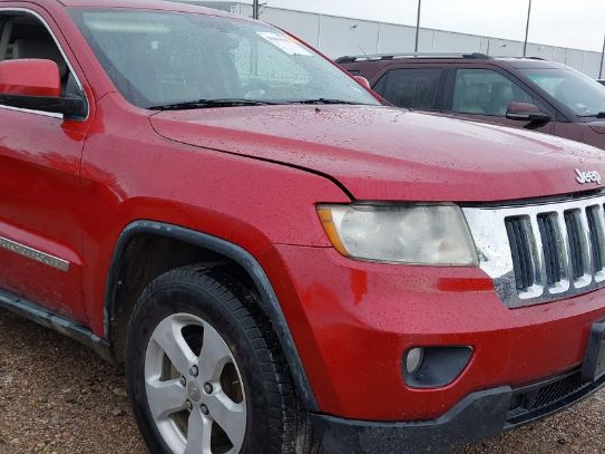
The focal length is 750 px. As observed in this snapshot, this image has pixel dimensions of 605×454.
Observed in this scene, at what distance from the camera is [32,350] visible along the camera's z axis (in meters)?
3.91

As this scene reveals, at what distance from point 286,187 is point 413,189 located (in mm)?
356

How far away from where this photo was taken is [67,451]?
287cm

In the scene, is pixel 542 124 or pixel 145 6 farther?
pixel 542 124

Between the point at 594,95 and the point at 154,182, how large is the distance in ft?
19.3

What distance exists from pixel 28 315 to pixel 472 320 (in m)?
2.01

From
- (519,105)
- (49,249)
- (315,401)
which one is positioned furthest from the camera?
(519,105)

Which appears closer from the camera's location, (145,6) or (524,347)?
(524,347)

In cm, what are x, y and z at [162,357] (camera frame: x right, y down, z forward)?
(-48, 45, 254)

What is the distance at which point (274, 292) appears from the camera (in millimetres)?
2133

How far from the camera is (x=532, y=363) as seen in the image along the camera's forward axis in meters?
2.19

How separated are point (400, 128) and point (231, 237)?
0.80 meters

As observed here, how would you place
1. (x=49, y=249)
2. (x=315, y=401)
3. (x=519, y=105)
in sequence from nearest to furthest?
(x=315, y=401), (x=49, y=249), (x=519, y=105)

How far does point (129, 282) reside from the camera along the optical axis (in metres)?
2.73

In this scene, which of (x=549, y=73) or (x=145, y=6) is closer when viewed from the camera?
(x=145, y=6)

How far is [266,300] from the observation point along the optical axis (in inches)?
84.6

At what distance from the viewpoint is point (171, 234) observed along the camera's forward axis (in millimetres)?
2407

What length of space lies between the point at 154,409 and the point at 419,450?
943mm

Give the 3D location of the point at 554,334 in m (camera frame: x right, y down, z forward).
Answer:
(0.72, 0.31, 2.22)

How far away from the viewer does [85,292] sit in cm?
282

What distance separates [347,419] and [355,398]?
7cm

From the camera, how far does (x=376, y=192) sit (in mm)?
2087

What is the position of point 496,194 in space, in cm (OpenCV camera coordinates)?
(55, -9, 219)
